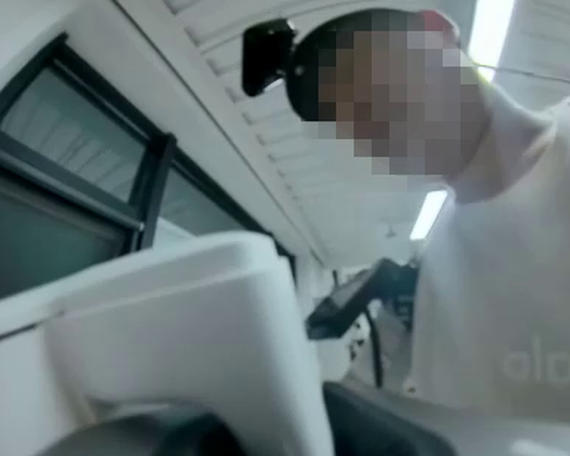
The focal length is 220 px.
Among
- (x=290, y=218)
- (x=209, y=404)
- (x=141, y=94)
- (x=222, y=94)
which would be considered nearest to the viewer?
(x=209, y=404)

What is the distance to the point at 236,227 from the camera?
242.0 cm

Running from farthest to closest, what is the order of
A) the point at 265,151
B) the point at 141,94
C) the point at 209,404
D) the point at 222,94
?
the point at 265,151 > the point at 222,94 > the point at 141,94 > the point at 209,404

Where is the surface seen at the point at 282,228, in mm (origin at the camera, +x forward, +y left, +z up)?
(2938, 39, -7)

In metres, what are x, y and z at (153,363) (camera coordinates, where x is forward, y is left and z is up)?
(0.055, 0.042, -0.040)

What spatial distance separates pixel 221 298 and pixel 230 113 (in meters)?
1.85

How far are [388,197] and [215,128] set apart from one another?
86.71 inches

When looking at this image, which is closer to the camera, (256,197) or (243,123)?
(243,123)

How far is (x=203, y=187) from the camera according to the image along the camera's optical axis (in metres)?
1.92

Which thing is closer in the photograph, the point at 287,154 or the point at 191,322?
the point at 191,322

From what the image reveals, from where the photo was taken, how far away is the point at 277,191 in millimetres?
2392

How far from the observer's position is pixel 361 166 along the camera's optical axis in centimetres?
228.7

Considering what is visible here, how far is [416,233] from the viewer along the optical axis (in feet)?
9.81

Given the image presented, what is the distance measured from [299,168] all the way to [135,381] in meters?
2.37

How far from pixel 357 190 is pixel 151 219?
7.304 ft

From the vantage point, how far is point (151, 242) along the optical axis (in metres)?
1.15

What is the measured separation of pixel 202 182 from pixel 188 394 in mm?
1990

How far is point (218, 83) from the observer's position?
57.77 inches

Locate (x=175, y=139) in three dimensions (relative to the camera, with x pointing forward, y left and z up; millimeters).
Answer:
(1500, 767, 642)

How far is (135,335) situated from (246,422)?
0.144ft

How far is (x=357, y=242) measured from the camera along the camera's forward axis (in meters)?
3.97

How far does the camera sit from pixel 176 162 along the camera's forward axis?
1626mm

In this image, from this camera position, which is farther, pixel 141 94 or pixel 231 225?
pixel 231 225
